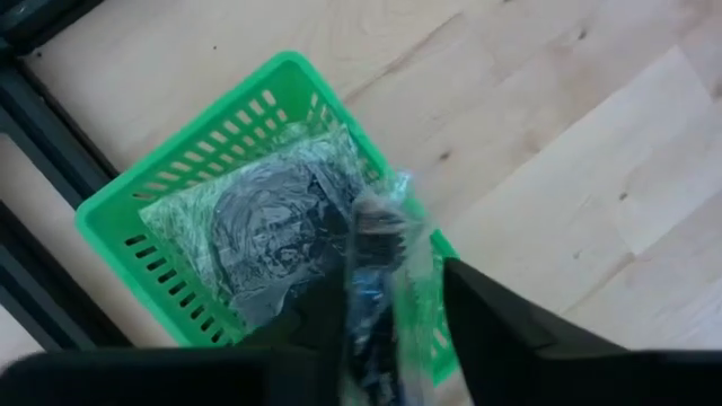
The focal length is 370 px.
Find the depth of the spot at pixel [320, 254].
Its depth is about 15.2 centimeters.
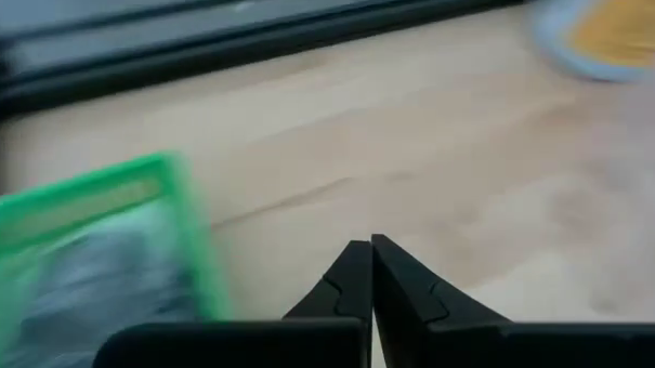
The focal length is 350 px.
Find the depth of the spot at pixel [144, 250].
Its depth is about 18.1 centimeters.
